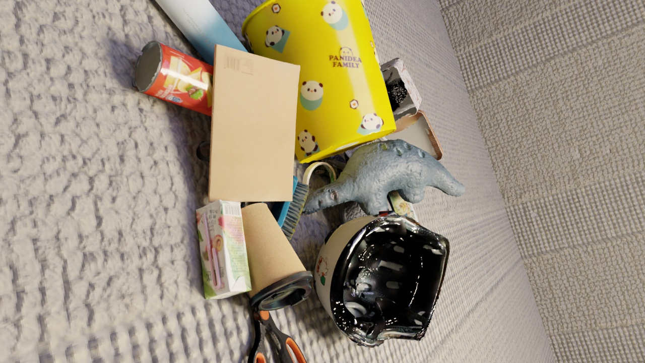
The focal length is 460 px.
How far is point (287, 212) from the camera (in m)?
0.719
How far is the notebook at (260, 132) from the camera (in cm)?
66.5
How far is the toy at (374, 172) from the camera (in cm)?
88.3
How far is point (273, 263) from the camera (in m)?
0.599
